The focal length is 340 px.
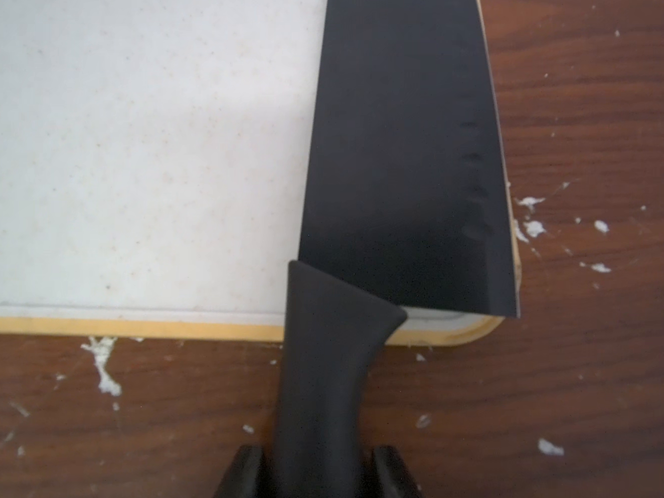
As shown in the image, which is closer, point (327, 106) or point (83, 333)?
point (83, 333)

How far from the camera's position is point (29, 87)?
130mm

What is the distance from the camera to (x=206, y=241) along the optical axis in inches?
4.56

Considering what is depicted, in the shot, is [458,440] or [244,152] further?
[244,152]

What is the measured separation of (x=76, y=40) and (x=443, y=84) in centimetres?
15.5

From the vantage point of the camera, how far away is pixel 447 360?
113mm

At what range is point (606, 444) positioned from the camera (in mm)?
109

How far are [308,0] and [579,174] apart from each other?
0.132 metres

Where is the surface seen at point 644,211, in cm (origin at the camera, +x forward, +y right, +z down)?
(13.7, 11.5, -1.3)

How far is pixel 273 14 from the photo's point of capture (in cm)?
15.1

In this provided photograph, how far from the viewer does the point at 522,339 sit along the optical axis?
4.62 inches

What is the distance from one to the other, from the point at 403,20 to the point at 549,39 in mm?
69

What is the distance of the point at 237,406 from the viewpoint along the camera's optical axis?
0.335 feet

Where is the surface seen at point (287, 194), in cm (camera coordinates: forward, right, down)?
(12.4, -1.7, -1.9)

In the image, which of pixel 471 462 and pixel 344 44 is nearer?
pixel 471 462

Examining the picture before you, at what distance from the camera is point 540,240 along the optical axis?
12.9cm

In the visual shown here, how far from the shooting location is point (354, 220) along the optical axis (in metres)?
0.116

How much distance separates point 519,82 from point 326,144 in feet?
0.296

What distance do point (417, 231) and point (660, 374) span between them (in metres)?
0.088

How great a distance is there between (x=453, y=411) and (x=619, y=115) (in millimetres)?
133

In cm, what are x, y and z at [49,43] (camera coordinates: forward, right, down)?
(13.7, -12.2, -8.2)
